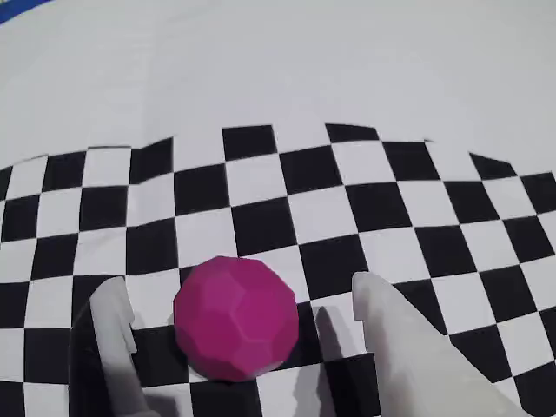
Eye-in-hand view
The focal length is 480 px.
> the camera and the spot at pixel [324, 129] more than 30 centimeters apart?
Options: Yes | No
No
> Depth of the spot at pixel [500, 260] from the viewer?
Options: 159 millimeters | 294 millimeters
159 millimeters
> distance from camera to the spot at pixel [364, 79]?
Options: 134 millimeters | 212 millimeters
212 millimeters
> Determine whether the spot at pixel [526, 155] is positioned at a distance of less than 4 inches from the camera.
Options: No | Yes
No
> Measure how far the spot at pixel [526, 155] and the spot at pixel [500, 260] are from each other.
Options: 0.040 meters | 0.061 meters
0.061 meters
